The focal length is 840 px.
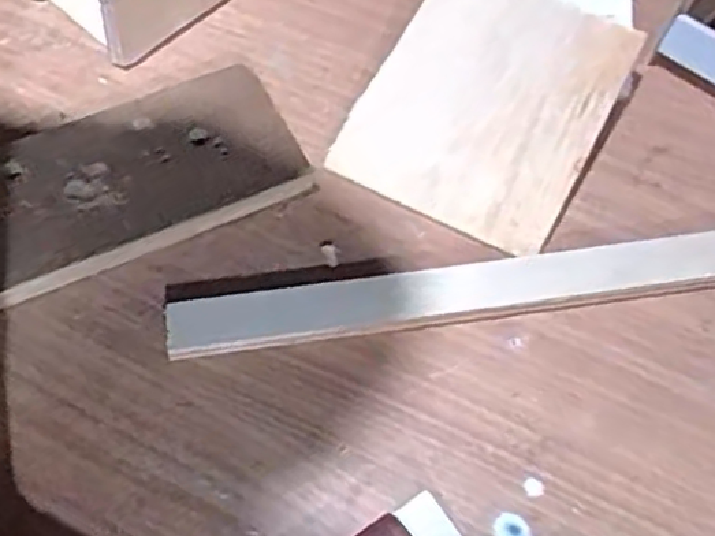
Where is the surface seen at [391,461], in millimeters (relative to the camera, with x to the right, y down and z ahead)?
(16, 95, 418)

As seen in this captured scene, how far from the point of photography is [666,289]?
0.48 meters

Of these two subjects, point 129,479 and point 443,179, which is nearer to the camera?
point 129,479

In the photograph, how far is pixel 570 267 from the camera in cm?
47.9

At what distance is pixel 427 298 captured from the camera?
460 millimetres

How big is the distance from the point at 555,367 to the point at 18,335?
0.28 meters

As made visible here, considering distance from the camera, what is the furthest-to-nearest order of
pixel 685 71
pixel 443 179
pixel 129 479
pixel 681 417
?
pixel 685 71, pixel 443 179, pixel 681 417, pixel 129 479

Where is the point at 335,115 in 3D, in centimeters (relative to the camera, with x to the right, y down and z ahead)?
(-1.4, -9.4, 51.5)

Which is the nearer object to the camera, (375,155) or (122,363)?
(122,363)

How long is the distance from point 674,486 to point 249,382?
0.21 meters

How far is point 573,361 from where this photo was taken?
457mm

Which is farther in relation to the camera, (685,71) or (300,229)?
(685,71)

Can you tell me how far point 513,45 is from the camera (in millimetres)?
502

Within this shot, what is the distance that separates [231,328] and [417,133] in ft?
0.54

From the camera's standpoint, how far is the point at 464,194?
0.49m

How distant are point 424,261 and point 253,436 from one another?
136mm

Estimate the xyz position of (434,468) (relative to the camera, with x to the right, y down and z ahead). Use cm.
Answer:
(3.7, 9.8, 42.0)

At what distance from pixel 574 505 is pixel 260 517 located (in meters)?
0.15

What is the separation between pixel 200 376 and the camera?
43.3 cm

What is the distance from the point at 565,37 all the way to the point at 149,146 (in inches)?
9.98

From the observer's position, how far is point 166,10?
1.715ft

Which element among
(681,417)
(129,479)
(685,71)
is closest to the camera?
(129,479)

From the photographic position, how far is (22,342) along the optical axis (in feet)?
1.42
